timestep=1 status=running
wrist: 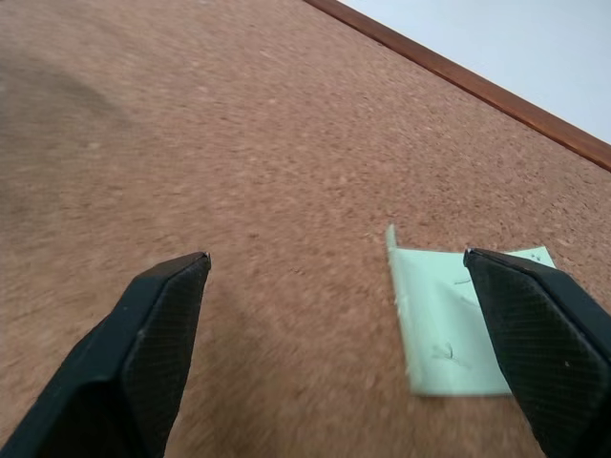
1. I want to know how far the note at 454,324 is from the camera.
0.123 meters
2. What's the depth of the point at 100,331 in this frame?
0.064 meters
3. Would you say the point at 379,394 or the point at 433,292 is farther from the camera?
The point at 433,292
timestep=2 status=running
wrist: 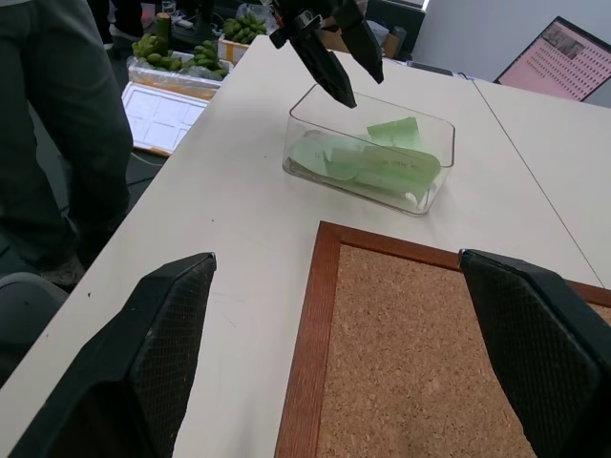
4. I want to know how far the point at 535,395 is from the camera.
0.070 meters
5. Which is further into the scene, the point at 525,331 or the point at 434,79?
The point at 434,79
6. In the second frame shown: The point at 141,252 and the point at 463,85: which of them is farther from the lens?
The point at 463,85
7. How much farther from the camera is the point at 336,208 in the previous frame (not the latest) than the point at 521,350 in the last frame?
0.076 meters
